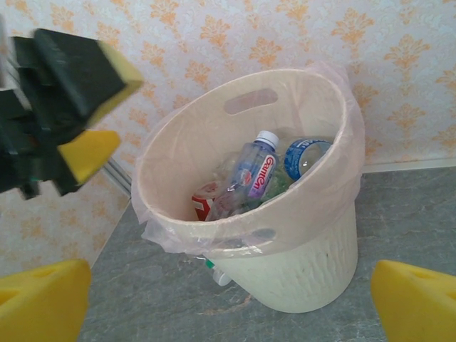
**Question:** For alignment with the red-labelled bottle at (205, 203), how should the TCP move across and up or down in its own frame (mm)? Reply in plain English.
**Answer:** Aligning the claw with the red-labelled bottle at (205, 203) in the gripper frame takes 37 millimetres to the left and 146 millimetres down.

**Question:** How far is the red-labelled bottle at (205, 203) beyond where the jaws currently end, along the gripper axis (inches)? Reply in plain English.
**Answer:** The approach depth from the fingertips to the red-labelled bottle at (205, 203) is about 10.6 inches.

